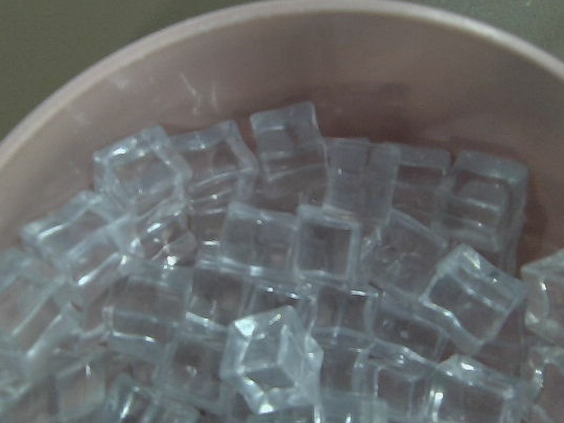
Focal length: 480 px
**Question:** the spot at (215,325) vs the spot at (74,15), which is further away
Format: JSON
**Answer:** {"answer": "spot at (74,15)"}

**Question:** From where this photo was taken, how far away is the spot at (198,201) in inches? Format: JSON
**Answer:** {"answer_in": 6.1}

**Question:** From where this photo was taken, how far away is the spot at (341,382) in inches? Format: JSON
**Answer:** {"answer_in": 6.4}

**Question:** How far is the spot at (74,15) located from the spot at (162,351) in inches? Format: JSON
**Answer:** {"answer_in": 5.7}

